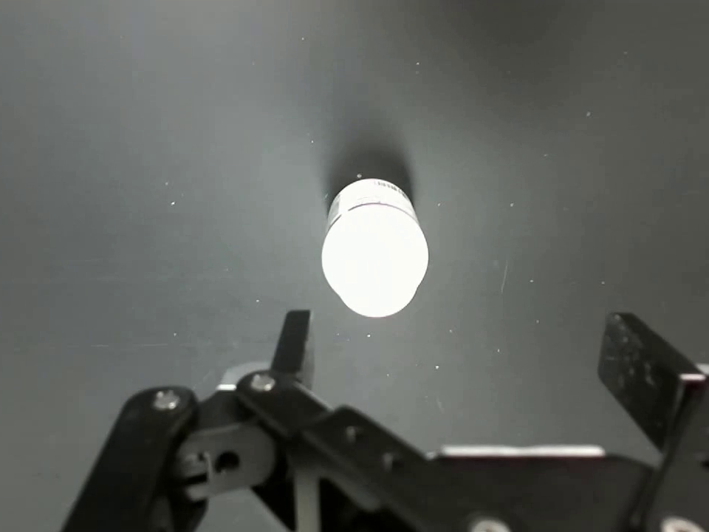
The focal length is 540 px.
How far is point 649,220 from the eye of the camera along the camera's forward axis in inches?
14.08

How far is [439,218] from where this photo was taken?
35.8cm

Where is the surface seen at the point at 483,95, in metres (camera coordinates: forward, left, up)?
(0.329, -0.078, 0.103)

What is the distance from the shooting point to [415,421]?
16.43 inches

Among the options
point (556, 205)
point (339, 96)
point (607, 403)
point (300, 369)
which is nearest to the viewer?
point (300, 369)

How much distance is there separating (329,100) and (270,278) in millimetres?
125

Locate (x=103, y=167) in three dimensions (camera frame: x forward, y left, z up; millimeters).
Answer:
(343, 158, 62)

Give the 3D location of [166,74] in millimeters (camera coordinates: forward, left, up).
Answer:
(323, 111, 113)

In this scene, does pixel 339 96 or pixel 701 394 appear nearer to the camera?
pixel 701 394

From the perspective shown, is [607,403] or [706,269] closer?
[706,269]

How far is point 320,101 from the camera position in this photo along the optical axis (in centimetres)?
33.0

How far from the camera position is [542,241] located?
363 millimetres

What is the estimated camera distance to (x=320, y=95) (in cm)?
32.8

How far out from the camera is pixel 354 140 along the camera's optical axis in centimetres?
33.8

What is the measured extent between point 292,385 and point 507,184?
0.27m

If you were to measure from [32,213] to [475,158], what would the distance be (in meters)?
0.29

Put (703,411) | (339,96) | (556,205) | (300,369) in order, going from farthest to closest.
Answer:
(556,205) > (339,96) > (300,369) > (703,411)

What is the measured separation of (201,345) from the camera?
0.39 m

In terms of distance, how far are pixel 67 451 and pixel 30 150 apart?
0.23 meters

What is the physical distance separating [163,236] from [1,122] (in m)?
0.12

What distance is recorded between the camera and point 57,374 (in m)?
0.40

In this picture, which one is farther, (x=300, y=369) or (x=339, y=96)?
(x=339, y=96)

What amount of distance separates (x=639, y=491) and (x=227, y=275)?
0.32 meters
